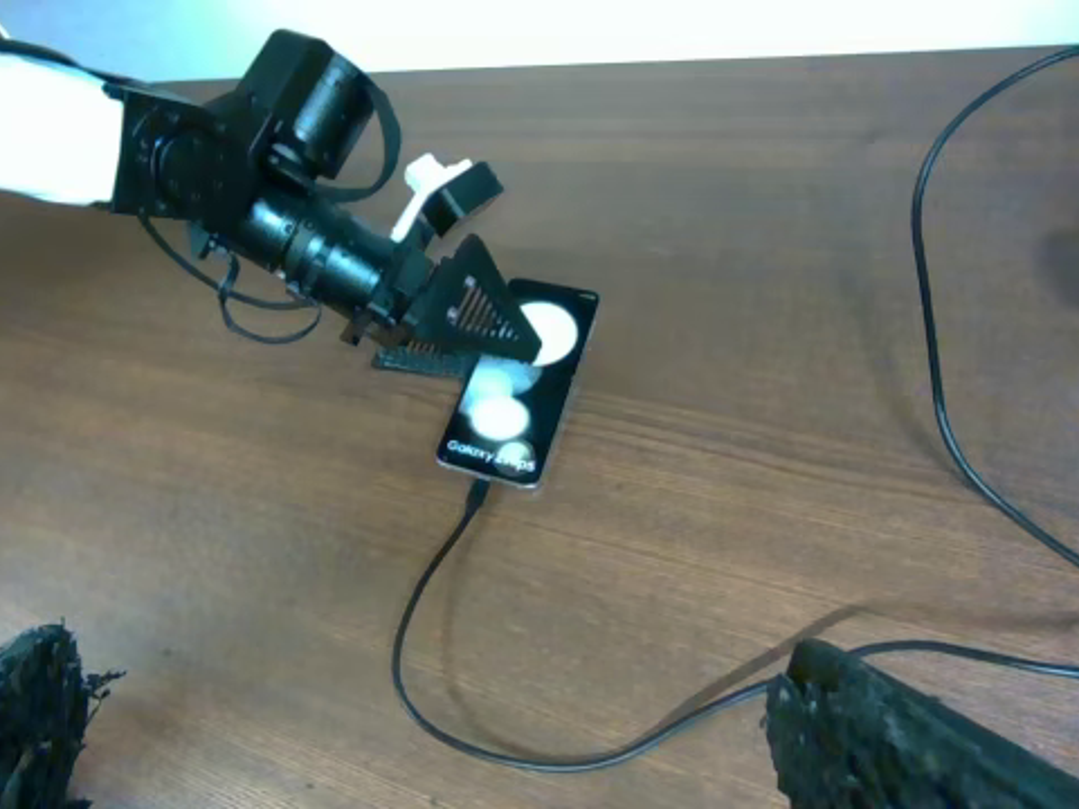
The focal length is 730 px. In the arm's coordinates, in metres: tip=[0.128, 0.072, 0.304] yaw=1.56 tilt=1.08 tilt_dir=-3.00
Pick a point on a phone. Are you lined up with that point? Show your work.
Phone: at (504, 423)
Going straight down, the gripper lands: below the image
Gap right in the image ≈ -0.043 m
Gap up in the image ≈ 0.249 m
Image right, in the arm's axes = (cos(yaw), sin(yaw)) = (cos(1.56), sin(1.56)) = (0.011, 1.000)
Image up, in the arm's axes = (-sin(yaw), cos(yaw)) = (-1.000, 0.011)
Move = gap right · image right + gap up · image up = -0.043 · (0.011, 1.000) + 0.249 · (-1.000, 0.011) = (-0.249, -0.040) m
Goal = tip + move = (0.128, 0.072) + (-0.249, -0.040) = (-0.121, 0.032) m
Length of the move = √((-0.249)² + (-0.040)²) = 0.252 m
Lined up (within 0.02 m)? 0.252 ≥ 0.02, so no
